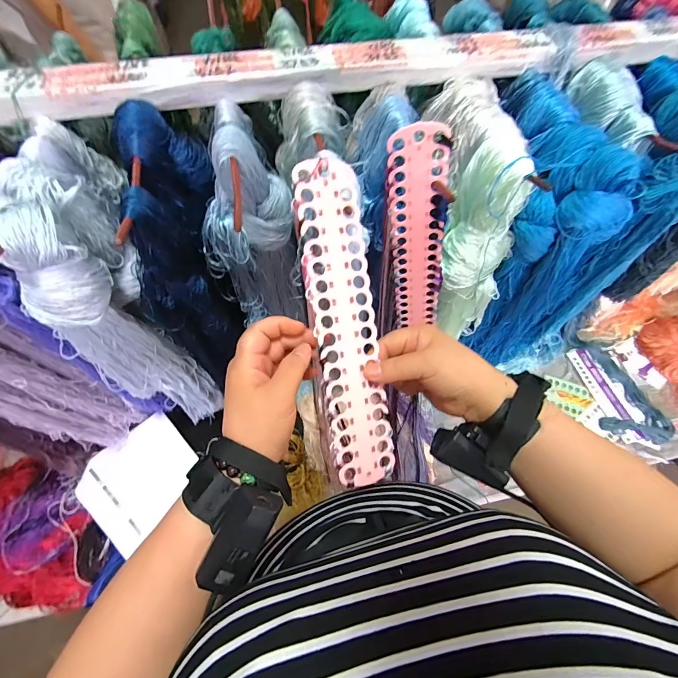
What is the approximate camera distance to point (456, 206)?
47.1 cm

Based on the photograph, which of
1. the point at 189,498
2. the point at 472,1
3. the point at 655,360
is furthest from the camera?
the point at 655,360

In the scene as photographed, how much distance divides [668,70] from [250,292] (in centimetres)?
68.8

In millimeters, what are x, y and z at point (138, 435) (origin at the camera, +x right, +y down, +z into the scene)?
(-443, 212, 755)

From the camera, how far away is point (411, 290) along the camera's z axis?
18.60 inches

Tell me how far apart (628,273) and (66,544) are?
1.306m

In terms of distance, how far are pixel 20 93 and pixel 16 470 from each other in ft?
2.581

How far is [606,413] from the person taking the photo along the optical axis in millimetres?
836

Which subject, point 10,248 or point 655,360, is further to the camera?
point 655,360

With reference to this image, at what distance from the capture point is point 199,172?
443 mm

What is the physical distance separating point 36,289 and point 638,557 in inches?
22.38

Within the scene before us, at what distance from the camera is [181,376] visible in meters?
0.556

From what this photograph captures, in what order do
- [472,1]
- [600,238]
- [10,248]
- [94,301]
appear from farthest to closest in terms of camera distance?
1. [472,1]
2. [600,238]
3. [94,301]
4. [10,248]

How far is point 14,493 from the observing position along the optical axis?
0.705m

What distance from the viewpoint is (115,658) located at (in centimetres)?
23.2

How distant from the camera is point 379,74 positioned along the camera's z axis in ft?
1.392

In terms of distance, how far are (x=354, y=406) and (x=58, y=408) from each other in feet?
1.731

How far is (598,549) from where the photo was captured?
275 mm

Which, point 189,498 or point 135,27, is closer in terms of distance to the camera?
point 189,498

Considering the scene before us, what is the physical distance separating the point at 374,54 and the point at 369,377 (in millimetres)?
396

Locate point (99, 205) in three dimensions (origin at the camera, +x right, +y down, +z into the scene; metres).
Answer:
(-0.266, -0.148, 0.381)

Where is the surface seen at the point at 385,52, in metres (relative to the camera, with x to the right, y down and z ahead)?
(0.057, -0.353, 0.421)

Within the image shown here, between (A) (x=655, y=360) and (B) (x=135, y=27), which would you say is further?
(A) (x=655, y=360)
